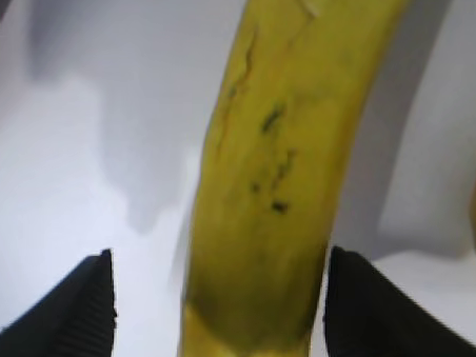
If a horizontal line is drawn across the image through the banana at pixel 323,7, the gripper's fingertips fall below it.
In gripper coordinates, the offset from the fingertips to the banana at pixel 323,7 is 2.1 cm to the right, 6.2 cm up and 0.3 cm forward.
